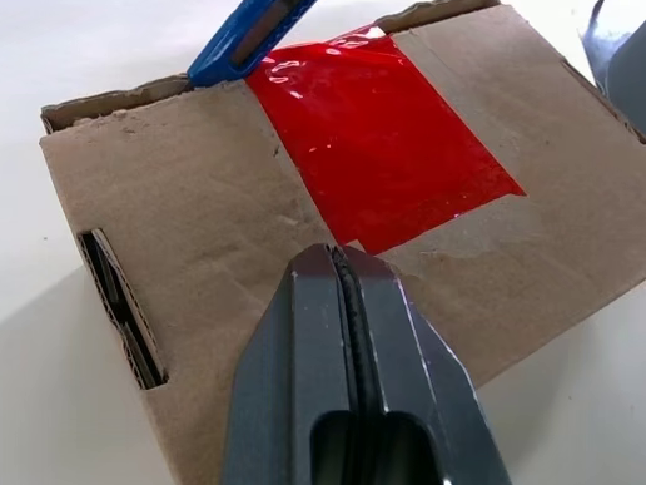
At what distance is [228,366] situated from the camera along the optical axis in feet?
0.296

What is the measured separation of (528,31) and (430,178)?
0.233 ft

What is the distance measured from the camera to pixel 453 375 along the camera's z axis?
65 millimetres

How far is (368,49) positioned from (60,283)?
0.383 ft

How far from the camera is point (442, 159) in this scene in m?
0.129

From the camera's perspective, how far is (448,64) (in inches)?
5.74

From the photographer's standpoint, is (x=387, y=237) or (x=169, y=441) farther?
(x=387, y=237)

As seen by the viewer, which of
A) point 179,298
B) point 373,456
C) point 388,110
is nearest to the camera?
point 373,456

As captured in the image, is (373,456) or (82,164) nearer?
(373,456)

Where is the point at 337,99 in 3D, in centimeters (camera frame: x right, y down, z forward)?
(0.4, -3.9, 13.2)

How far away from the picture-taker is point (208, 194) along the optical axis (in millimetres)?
111

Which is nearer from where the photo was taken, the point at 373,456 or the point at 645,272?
the point at 373,456

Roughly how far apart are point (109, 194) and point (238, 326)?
0.043 m

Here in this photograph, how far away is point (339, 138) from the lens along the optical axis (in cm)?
12.6

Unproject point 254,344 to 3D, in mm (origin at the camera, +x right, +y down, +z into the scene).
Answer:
(-10, 15, 70)

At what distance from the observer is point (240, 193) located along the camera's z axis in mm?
113

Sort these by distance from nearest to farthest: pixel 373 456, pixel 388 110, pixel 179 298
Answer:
pixel 373 456 → pixel 179 298 → pixel 388 110

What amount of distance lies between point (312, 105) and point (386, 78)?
0.025 metres

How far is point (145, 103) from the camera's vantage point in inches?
4.78

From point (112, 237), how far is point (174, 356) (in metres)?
0.030

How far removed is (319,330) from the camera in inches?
2.59

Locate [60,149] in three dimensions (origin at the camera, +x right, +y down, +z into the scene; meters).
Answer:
(-0.061, -0.021, 0.110)

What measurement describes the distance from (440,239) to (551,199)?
0.113ft
